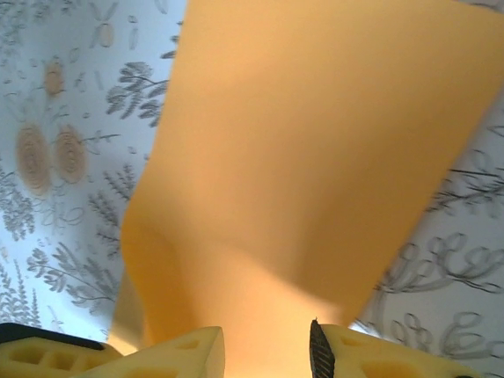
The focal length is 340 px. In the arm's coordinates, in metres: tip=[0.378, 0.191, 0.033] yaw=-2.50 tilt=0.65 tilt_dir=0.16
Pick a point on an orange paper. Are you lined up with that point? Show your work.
Orange paper: at (316, 158)
Going straight down, the gripper lands at: (304, 313)
Error right in the image ≈ 0.004 m
Error up in the image ≈ 0.049 m
Image right, in the arm's axes = (cos(yaw), sin(yaw)) = (cos(-2.50), sin(-2.50)) = (-0.801, -0.598)
Image up, in the arm's axes = (-sin(yaw), cos(yaw)) = (0.598, -0.801)
Move = error right × image right + error up × image up = 0.004 × (-0.801, -0.598) + 0.049 × (0.598, -0.801) = (0.026, -0.042) m
New position = tip + move = (0.378, 0.191) + (0.026, -0.042) = (0.404, 0.149) m
Distance to move = √(0.026² + (-0.042)²) = 0.049 m
Lined up (within 0.02 m)? 0.049 ≥ 0.02, so no
